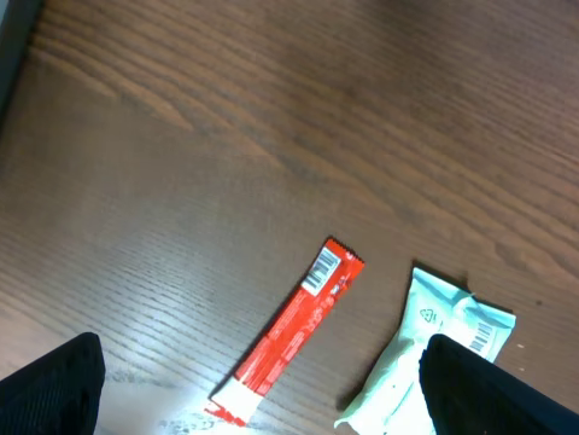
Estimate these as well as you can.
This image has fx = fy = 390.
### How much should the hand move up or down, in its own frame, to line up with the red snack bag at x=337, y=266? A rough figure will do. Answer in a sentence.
The gripper should go 3 inches down.

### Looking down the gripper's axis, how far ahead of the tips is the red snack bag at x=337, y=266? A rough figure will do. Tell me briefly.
About 7 inches, forward only.

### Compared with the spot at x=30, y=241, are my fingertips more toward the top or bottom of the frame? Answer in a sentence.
The fingertips are nearer the bottom of the frame than the spot at x=30, y=241.

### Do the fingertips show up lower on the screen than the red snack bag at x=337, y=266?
Yes.

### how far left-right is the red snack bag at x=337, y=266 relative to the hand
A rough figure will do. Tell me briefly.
About 2 inches to the right, I think.

